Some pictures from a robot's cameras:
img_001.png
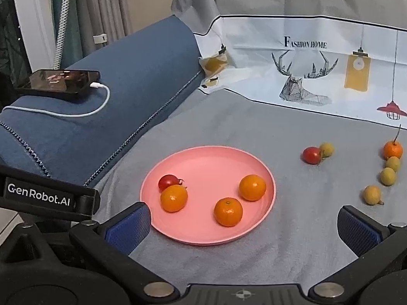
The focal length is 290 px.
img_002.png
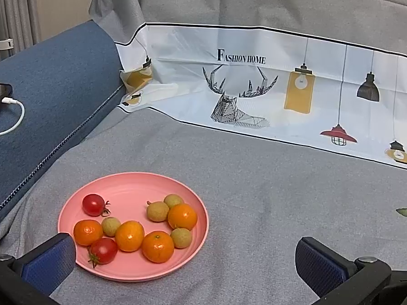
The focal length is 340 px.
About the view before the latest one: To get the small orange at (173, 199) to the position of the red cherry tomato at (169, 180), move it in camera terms 0.01 metres left, 0.02 metres up and 0.03 metres forward.
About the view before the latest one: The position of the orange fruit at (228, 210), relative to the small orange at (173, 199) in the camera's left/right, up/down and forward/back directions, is 0.08 metres right, 0.01 metres down and 0.02 metres back.
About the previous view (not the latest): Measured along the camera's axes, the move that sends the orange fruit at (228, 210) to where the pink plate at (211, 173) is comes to 0.03 metres left, 0.04 metres up and 0.09 metres forward.
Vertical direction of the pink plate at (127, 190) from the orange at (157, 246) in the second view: up
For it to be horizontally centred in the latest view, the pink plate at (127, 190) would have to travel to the right.
